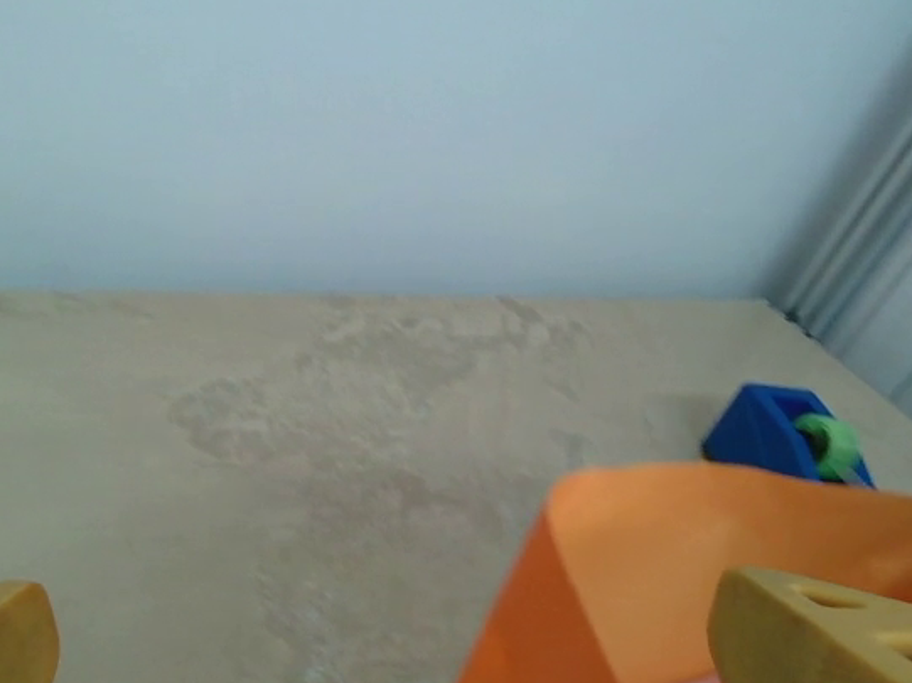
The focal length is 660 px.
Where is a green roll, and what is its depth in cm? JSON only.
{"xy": [833, 439], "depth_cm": 42.1}
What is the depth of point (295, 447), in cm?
42.9
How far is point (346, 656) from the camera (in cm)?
32.3
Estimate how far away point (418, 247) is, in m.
0.649
